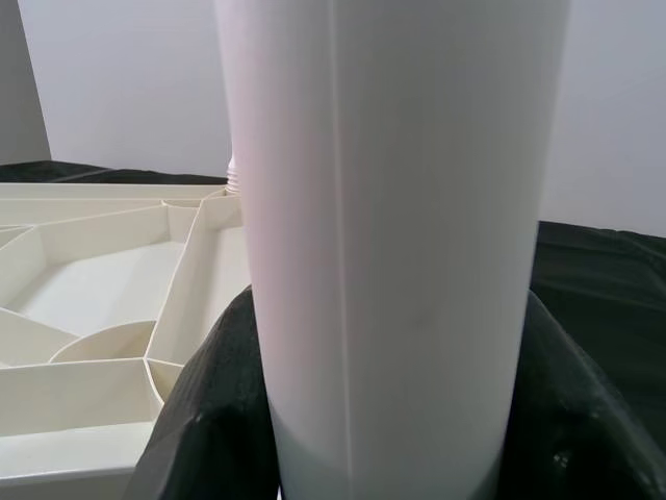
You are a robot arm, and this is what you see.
Question: How far away does the surface at column 500, row 94 sit from the point where this was shot?
[a] 9.1 cm [b] 5.2 cm
Answer: b

Question: Estimate the distance from the camera to the surface at column 305, row 341.
[a] 10.8 cm [b] 5.4 cm [c] 42.5 cm [d] 21.4 cm
Answer: b

Question: So how far is the surface at column 297, row 99 from the surface at column 517, row 55?
[a] 0.7 cm [b] 1.7 cm [c] 1.1 cm [d] 2.7 cm
Answer: d

Question: How far off is the surface at column 269, row 472 from whoever took this picture?
[a] 27.1 cm [b] 2.9 cm [c] 6.1 cm [d] 12.9 cm
Answer: c

Question: Tell me the distance from the viewpoint to the surface at column 471, row 29.
[a] 2.8 cm [b] 4.8 cm
Answer: b

Question: distance camera the surface at column 374, row 126
[a] 5.0 cm [b] 2.6 cm [c] 18.6 cm [d] 9.7 cm
Answer: a

Question: How far away from the viewer does the surface at column 517, row 55 sit?
[a] 23.5 cm [b] 10.9 cm [c] 5.1 cm [d] 2.4 cm
Answer: c

Question: Compute the norm of the vector from the surface at column 305, row 341 to the surface at column 500, row 94.
[a] 2.5 cm [b] 3.9 cm
Answer: b

